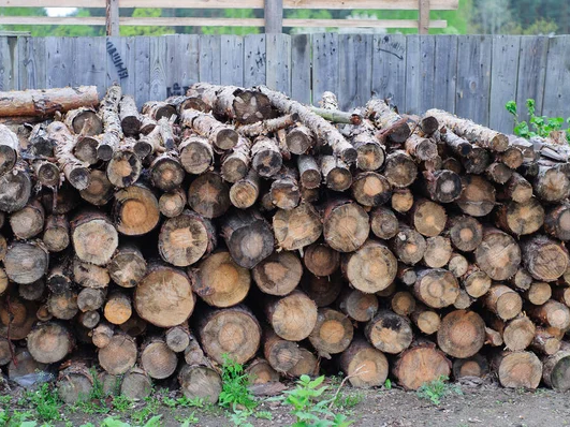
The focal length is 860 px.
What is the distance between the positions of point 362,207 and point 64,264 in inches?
75.9

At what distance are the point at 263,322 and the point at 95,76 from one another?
3.80 meters

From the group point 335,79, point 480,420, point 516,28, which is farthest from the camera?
point 516,28

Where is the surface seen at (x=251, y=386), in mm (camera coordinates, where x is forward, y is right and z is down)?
(5694, -221, 1149)

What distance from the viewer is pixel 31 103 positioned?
6.95 meters

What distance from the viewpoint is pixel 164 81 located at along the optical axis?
8660 mm

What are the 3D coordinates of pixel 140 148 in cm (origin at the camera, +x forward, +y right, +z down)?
(530, -89, -40)

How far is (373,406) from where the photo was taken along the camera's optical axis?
18.1 feet

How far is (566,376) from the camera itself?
5849 millimetres

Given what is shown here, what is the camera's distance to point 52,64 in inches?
337

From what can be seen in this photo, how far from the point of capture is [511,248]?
5759mm

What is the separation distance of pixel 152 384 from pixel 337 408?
1239 mm

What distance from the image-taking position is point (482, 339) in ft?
19.4

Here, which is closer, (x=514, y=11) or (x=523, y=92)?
(x=523, y=92)

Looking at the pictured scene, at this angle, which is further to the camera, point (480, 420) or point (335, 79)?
point (335, 79)

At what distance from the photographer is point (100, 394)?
18.1 feet

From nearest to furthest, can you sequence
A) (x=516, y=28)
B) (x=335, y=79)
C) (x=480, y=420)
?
(x=480, y=420) < (x=335, y=79) < (x=516, y=28)

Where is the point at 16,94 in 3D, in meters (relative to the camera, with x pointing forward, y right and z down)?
(6.99, -2.18, -0.96)

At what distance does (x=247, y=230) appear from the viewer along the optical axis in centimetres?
540

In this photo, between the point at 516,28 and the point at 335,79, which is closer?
the point at 335,79

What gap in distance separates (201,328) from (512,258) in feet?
7.01

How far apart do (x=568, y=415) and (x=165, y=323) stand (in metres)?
2.61

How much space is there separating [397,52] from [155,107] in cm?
282
